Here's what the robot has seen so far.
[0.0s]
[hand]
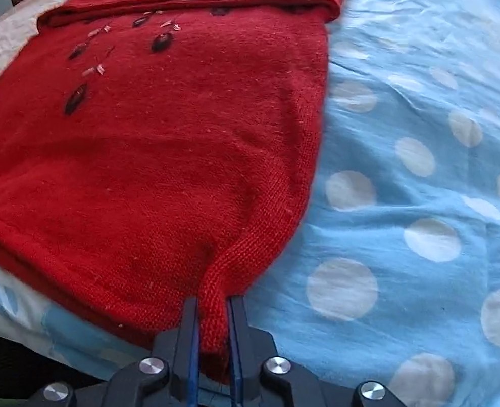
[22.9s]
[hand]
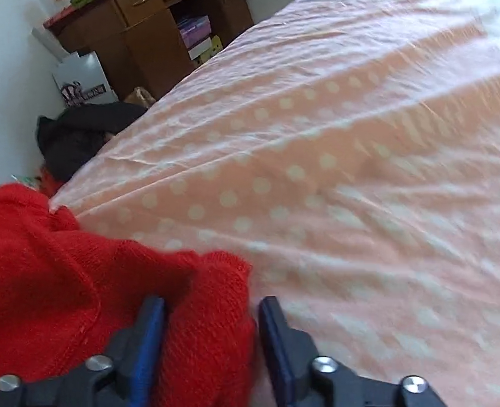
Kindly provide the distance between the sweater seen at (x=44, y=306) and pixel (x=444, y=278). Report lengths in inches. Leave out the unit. 6.5
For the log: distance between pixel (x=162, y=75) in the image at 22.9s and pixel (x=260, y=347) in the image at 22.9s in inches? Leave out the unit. 57.1
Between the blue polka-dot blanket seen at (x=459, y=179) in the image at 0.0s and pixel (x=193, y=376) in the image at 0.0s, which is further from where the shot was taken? blue polka-dot blanket seen at (x=459, y=179) in the image at 0.0s
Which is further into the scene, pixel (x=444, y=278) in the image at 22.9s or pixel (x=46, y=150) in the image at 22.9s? pixel (x=46, y=150) in the image at 22.9s
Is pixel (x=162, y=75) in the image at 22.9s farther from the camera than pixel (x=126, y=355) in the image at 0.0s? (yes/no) yes
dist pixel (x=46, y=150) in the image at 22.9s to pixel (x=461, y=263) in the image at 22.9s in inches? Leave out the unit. 63.1
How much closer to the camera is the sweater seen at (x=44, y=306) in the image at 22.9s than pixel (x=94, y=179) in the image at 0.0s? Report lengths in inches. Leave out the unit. 2.4
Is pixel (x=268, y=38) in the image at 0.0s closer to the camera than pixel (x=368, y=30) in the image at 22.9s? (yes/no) yes
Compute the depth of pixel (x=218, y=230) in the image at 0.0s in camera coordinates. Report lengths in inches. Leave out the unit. 5.7
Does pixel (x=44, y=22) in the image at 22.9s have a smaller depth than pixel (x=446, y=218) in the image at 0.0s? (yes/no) no
